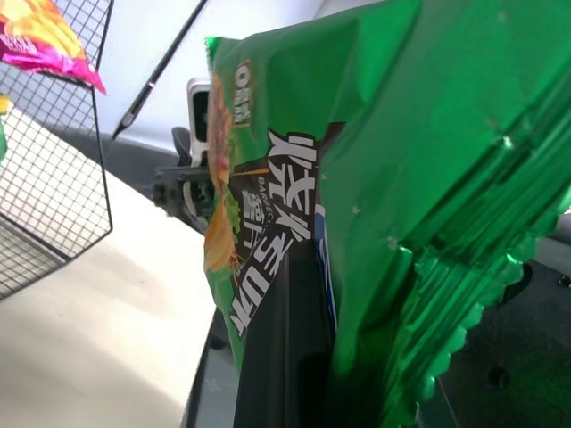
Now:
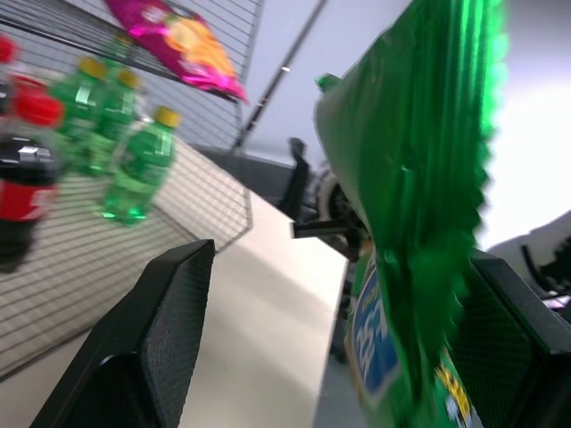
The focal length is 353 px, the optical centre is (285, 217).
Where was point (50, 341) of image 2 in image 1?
out of view
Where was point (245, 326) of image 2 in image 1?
[100, 345]
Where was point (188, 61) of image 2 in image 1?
[12, 36]
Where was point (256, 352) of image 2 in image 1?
[111, 374]
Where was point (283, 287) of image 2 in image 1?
[152, 294]
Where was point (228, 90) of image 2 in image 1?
[73, 74]
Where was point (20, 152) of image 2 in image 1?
out of view
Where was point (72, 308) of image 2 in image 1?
out of view
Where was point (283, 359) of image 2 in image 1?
[144, 377]
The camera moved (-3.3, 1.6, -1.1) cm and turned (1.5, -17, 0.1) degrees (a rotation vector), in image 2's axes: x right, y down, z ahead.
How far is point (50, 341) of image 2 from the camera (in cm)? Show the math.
In image 1: out of view, so can't triangulate
Estimated depth ≈ 26.9 cm
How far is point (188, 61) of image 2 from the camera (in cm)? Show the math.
In image 1: (12, 36)
Lens distortion: too large to triangulate
Estimated depth ≈ 34.5 cm
